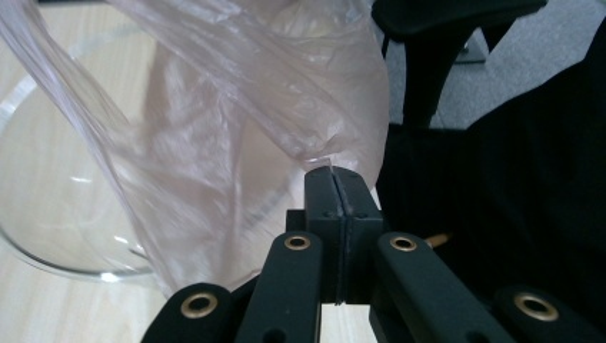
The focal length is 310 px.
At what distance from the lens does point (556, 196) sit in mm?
285

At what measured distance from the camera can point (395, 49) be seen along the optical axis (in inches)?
53.66

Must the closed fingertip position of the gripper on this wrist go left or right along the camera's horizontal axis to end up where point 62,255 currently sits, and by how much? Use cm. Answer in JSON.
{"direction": "left", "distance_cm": 23.2}

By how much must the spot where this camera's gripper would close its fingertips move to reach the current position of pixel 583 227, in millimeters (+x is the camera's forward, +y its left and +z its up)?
(148, -228, -40)

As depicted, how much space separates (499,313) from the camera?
54mm

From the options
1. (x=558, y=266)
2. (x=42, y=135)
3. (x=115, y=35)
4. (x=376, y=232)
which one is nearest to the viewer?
(x=376, y=232)

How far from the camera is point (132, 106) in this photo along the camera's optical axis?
1.221 feet

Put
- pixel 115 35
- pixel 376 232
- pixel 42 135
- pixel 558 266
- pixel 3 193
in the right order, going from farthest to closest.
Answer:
pixel 115 35, pixel 42 135, pixel 3 193, pixel 558 266, pixel 376 232

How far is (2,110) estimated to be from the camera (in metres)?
0.37

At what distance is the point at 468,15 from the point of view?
407 millimetres

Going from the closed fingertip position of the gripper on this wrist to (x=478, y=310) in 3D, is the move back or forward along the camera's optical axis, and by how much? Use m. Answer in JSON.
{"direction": "back", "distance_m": 0.062}

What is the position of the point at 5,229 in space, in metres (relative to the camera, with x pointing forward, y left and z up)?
(0.296, 0.286, -0.055)

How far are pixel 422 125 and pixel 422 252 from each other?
605 millimetres

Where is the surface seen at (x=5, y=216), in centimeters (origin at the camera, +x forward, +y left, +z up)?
(30.3, 29.3, -4.4)

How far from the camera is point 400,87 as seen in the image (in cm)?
126.5

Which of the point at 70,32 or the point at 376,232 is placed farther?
the point at 70,32

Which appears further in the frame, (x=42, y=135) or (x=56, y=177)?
(x=42, y=135)

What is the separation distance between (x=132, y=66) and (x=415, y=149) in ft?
1.37

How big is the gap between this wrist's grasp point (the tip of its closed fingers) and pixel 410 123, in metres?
0.56

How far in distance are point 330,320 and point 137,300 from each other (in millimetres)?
166

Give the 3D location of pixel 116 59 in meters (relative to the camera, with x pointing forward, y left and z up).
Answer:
(0.413, 0.250, 0.151)

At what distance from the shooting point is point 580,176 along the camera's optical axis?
10.72 inches

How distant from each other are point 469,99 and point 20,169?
4.566 ft

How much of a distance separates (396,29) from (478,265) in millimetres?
304

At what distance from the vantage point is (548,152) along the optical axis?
1.017 feet

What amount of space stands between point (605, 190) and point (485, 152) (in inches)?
5.14

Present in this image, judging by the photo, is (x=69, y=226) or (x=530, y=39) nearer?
(x=69, y=226)
